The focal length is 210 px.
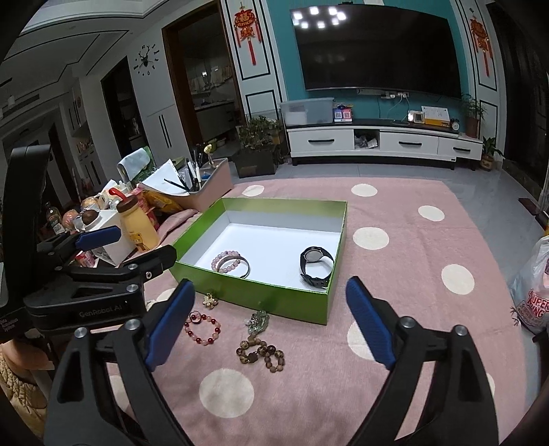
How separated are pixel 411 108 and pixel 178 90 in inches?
107.09

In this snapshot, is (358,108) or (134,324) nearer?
(134,324)

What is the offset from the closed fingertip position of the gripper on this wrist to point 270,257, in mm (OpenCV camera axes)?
(-3, 27, 255)

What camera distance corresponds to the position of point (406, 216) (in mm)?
402

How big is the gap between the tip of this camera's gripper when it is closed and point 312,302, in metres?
0.12

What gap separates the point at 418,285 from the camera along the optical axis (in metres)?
0.26

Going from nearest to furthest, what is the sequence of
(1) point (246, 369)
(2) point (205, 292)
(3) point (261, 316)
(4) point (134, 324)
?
(4) point (134, 324)
(1) point (246, 369)
(3) point (261, 316)
(2) point (205, 292)

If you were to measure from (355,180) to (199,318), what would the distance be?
0.54 m

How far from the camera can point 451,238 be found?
0.31 meters

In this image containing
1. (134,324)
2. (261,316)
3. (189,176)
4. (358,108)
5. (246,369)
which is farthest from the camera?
(358,108)

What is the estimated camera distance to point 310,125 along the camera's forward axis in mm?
1717

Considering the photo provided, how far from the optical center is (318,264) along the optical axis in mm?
346

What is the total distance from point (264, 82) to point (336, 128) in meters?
0.91

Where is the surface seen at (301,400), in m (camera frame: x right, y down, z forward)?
(0.034, 0.200, 0.174)

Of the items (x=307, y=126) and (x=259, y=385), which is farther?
(x=307, y=126)

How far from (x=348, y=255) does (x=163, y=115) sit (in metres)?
3.01

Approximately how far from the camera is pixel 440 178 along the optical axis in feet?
4.47

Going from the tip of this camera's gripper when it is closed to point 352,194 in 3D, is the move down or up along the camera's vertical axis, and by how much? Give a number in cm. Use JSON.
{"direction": "up", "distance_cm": 11.1}

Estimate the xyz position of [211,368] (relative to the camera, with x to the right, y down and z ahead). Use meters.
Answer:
(-0.078, 0.192, 0.222)

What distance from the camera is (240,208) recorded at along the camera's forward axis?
464mm

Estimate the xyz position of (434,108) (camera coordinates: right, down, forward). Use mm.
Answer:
(1624, -1134, 1396)

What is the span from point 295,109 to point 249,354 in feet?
6.18

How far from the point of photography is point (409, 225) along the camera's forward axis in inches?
14.84

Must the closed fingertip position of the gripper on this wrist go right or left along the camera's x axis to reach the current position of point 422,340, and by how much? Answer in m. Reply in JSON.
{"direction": "right", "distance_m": 0.057}

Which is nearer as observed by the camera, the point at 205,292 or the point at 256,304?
the point at 256,304

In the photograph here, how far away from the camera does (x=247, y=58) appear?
1.70 m

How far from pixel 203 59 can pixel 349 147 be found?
3639 millimetres
